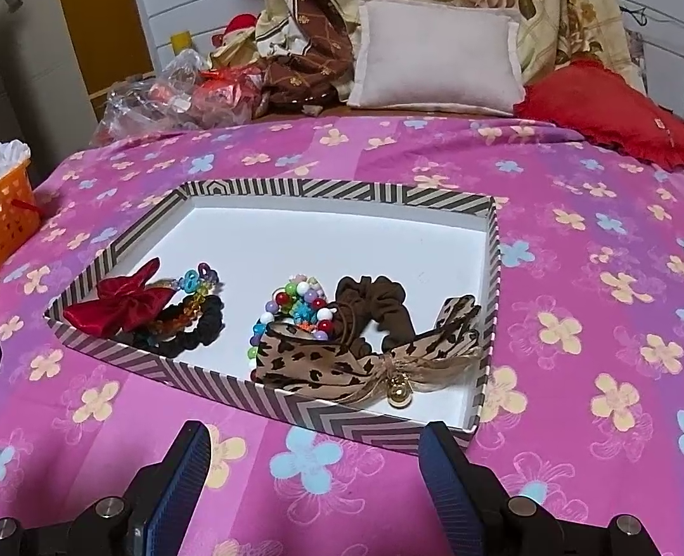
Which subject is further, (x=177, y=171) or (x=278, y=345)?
(x=177, y=171)

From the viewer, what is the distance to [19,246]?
1.549 ft

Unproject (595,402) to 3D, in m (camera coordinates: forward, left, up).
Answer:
(0.195, -0.158, -0.069)

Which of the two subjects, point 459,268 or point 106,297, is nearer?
point 106,297

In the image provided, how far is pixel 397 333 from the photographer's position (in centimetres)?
22.7

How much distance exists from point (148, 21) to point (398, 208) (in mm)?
1230

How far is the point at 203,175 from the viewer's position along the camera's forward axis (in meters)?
0.528

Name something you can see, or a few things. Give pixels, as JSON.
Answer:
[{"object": "hair ties", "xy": [298, 316]}]

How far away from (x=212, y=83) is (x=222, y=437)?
0.916 metres

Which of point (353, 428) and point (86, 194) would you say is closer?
point (353, 428)

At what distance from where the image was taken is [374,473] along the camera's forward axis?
0.591 ft

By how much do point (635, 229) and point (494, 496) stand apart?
0.408 metres

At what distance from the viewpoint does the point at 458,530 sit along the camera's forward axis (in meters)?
0.075

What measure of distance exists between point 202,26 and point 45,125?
2.913 feet

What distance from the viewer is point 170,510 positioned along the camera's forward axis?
0.070 metres

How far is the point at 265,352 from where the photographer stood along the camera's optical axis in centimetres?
18.1

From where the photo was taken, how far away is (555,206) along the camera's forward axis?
378 mm

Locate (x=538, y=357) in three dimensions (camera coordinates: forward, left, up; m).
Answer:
(0.228, -0.129, -0.047)
